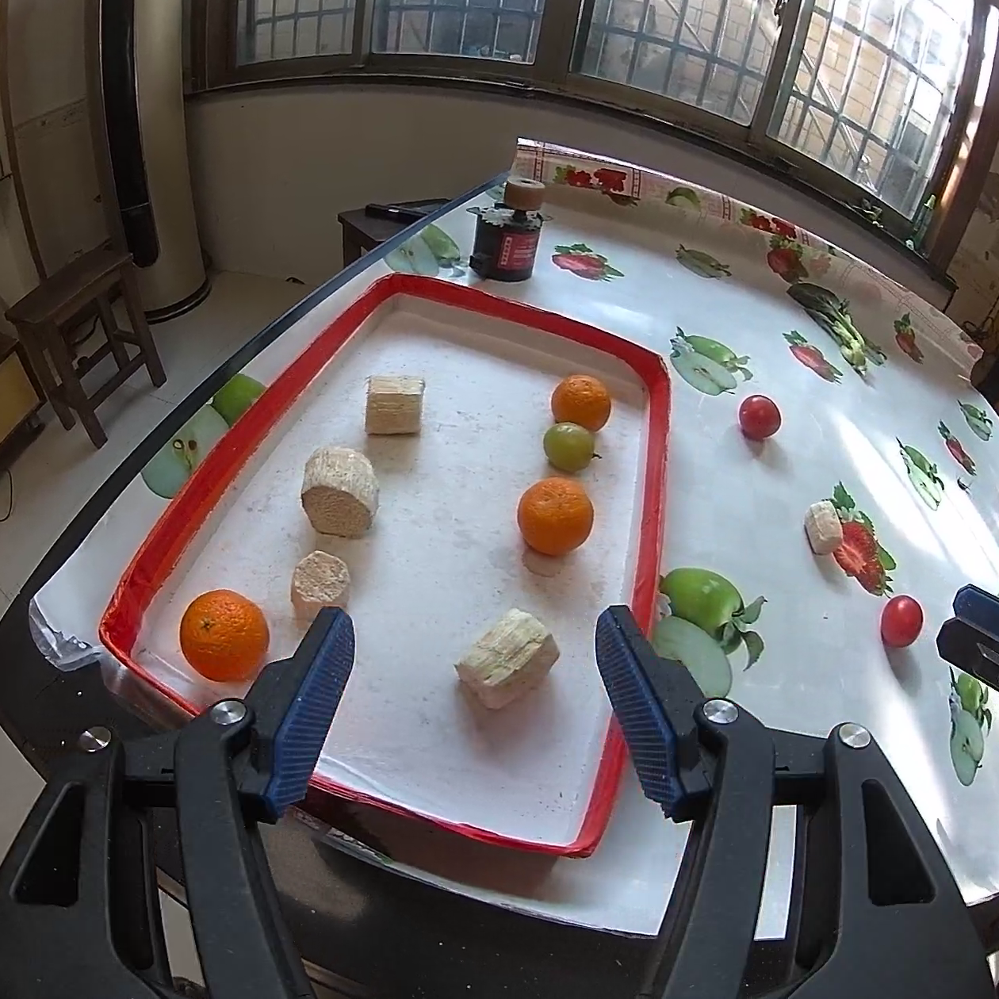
How broad is the pale beige cut chunk at x=341, y=485? Roughly is fine. Answer: Something like 3 centimetres.
Of the red-rimmed white tray at x=526, y=775 and the pale beige cut chunk at x=341, y=485, which is a longer way from the camera? Answer: Farther: the pale beige cut chunk
